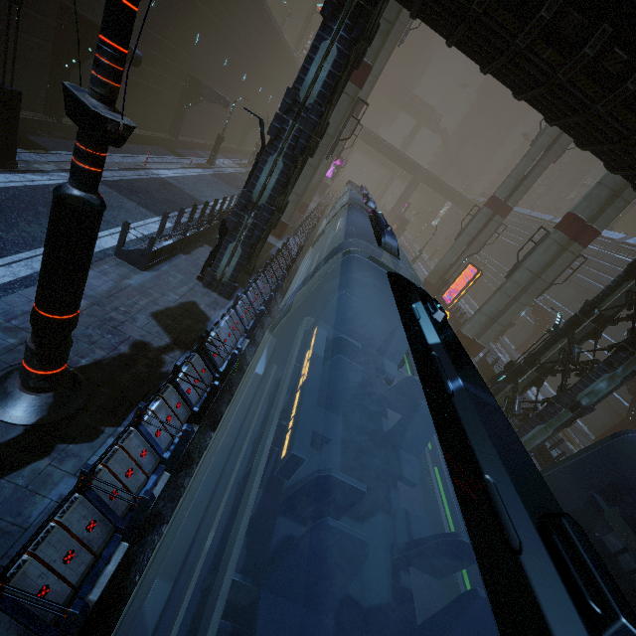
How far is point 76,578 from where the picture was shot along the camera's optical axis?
3.96 metres

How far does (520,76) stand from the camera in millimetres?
8859

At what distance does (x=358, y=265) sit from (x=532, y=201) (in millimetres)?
83928

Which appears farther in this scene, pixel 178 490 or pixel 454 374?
pixel 178 490

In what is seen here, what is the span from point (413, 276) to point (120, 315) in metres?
32.0

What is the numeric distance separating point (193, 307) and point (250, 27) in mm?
33822

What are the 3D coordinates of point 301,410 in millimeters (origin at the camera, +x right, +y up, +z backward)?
(-122, -692, -2367)

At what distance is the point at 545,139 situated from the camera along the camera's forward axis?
82.8ft

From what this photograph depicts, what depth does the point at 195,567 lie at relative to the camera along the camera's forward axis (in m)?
2.90

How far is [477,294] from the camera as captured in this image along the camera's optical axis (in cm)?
4600

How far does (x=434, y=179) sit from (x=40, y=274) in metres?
63.8

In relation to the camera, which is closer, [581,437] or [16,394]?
[16,394]

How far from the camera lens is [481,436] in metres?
1.98

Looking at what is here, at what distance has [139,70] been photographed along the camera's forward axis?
20.3 meters

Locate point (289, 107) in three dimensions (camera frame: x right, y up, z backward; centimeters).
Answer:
(-78, 578, -875)

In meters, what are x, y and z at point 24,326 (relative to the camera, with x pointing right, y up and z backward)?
(-6.10, -0.18, -6.61)

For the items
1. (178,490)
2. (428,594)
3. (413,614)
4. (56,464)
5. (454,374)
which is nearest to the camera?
(454,374)

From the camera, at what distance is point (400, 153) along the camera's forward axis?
56531 millimetres

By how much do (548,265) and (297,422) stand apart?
883 inches

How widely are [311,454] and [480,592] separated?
192cm

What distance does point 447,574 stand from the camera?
113 inches

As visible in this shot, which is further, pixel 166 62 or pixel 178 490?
pixel 166 62

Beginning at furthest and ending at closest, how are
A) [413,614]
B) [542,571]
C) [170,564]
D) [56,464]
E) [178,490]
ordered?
1. [178,490]
2. [56,464]
3. [170,564]
4. [413,614]
5. [542,571]
